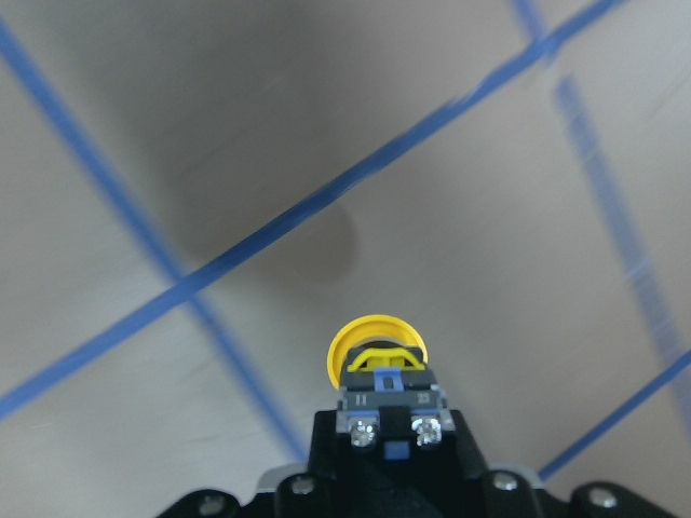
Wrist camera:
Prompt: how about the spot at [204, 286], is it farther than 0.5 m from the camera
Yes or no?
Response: No

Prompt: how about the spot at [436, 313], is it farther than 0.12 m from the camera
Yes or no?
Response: Yes

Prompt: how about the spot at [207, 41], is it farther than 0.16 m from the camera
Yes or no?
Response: Yes

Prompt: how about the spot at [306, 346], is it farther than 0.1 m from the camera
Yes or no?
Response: Yes

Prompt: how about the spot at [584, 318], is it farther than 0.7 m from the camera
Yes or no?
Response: No

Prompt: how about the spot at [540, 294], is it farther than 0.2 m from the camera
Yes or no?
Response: Yes

